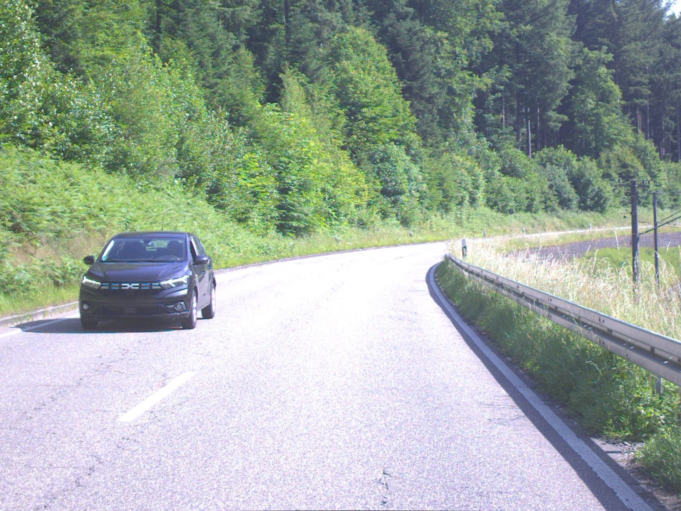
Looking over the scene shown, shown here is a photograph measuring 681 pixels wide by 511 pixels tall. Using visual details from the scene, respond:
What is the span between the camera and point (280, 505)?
820 centimetres

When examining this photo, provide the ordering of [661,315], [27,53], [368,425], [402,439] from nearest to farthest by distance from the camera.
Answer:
[402,439], [368,425], [661,315], [27,53]

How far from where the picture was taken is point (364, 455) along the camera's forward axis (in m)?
10.1

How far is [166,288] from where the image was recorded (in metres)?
22.8

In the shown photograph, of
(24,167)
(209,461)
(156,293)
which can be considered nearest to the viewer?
(209,461)

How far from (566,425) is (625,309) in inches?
75.9

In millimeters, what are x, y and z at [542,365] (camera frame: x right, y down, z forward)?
(2160, 1170, 15608)

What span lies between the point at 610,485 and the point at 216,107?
65.1 m

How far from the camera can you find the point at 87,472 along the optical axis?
30.7ft

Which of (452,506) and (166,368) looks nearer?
(452,506)

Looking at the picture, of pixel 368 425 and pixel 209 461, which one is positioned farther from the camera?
pixel 368 425

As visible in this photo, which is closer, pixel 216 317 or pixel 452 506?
pixel 452 506

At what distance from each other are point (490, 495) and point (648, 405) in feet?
9.10

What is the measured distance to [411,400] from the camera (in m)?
13.3

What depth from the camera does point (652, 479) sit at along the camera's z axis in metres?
9.24

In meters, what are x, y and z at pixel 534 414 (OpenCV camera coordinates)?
(1.66, 1.35, 12.46)

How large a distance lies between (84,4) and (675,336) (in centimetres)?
5243

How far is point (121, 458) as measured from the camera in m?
9.84

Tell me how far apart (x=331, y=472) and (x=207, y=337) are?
11823mm

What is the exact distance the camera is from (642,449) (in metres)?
10.4

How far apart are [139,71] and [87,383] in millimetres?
49614

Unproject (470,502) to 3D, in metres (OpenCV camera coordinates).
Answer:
(0.75, 1.42, 8.42)

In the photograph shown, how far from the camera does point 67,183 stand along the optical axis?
35.9 metres
